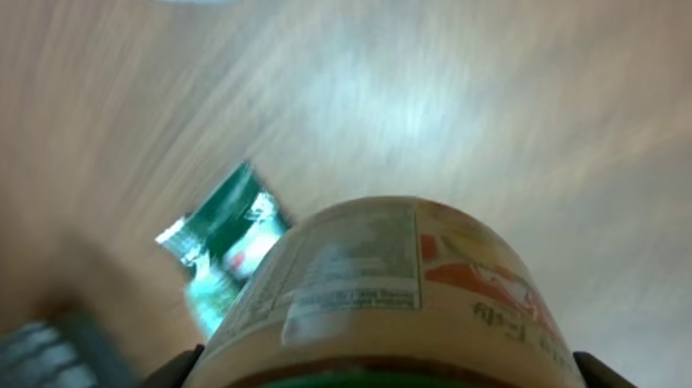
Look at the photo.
> I'd like the distance from the camera to pixel [347, 361]. Report lengths in centimetres. Leave out the unit.
6.4
> camera to pixel [190, 307] distance pls
Report lengths in centimetres. Leave out the unit.
46.2
> Is pixel [412, 330] nearer the camera than pixel [199, 220], or is it the reverse?
pixel [412, 330]
